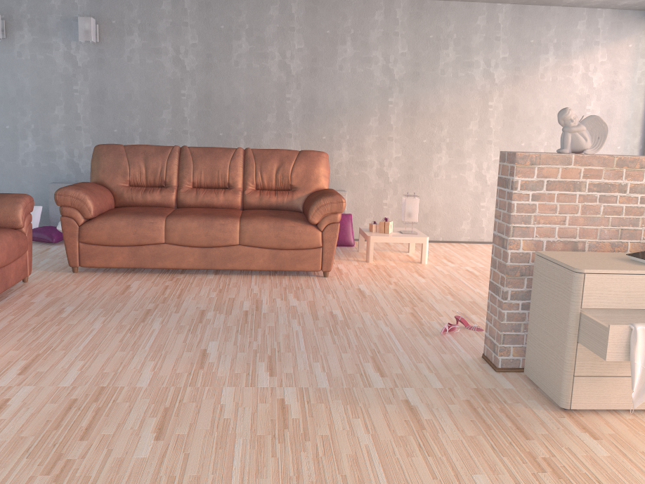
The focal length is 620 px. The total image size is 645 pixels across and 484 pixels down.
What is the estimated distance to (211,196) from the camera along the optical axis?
207 inches

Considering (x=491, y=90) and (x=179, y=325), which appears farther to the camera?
(x=491, y=90)

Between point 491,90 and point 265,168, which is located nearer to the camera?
point 265,168

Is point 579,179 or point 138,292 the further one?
point 138,292

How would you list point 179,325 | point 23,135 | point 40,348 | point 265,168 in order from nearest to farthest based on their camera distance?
point 40,348 < point 179,325 < point 265,168 < point 23,135

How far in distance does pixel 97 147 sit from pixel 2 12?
1884mm

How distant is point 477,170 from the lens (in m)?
6.60

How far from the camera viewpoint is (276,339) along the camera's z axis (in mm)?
3384

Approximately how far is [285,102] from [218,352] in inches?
146

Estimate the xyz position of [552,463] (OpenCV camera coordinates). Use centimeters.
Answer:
(81, 78, 221)

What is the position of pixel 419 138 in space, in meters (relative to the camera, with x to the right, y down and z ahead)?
(1.00, -1.08, 6.49)

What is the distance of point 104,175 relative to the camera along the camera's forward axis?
5255 mm

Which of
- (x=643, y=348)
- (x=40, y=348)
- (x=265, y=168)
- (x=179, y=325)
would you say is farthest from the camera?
(x=265, y=168)

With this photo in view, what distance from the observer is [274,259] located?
4.80 metres

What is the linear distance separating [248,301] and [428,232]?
10.0 feet

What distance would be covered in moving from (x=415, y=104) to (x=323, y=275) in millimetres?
2461

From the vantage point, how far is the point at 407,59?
6333 millimetres

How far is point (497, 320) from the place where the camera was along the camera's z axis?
3052mm

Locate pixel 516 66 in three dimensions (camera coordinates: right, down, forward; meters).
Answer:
(1.99, -1.81, 6.45)

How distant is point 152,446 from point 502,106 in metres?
5.40

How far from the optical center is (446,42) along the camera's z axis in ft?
20.8

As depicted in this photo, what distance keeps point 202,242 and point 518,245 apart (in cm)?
254

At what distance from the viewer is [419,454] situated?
2.23 m
